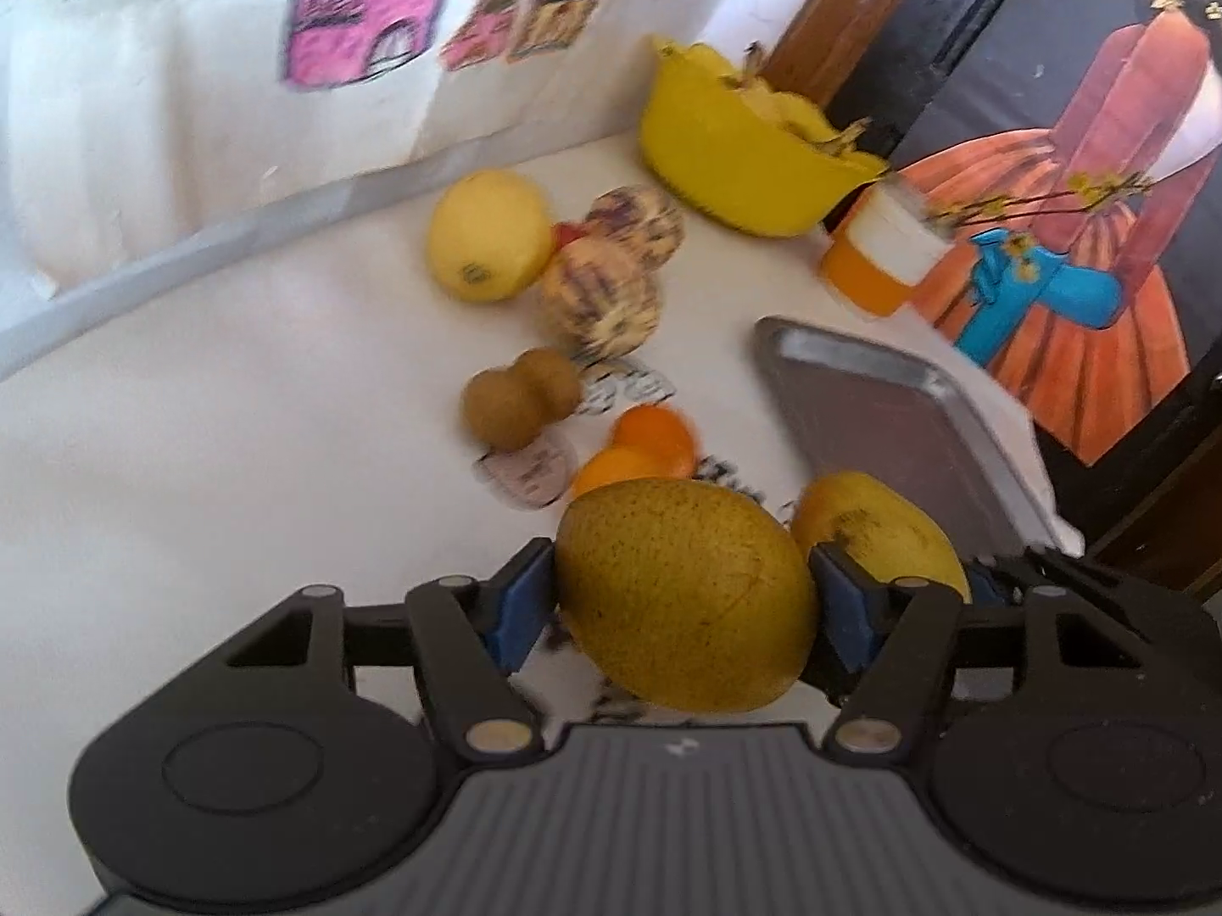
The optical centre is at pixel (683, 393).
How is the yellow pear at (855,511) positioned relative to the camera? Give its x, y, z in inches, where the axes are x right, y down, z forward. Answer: (2.0, 1.3, 7.1)
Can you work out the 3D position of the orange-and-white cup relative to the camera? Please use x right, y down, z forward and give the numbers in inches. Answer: (6.3, -4.8, 18.2)
